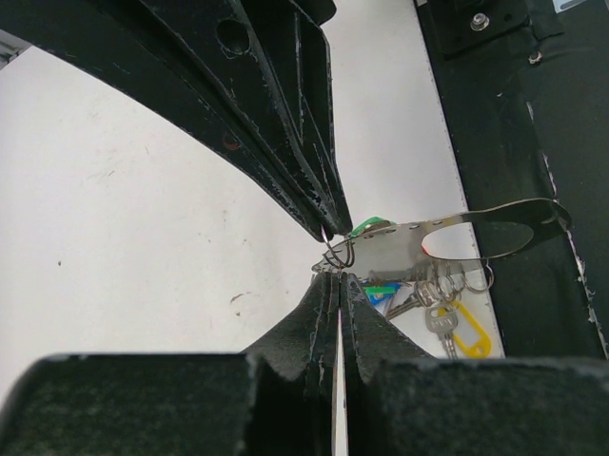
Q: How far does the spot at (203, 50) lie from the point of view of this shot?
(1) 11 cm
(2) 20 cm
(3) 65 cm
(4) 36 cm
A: 1
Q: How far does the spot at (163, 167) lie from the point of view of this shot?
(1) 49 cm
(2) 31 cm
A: 1
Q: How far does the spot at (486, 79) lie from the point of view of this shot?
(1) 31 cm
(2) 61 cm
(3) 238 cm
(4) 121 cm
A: 1
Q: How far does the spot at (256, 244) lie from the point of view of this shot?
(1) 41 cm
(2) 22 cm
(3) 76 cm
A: 1
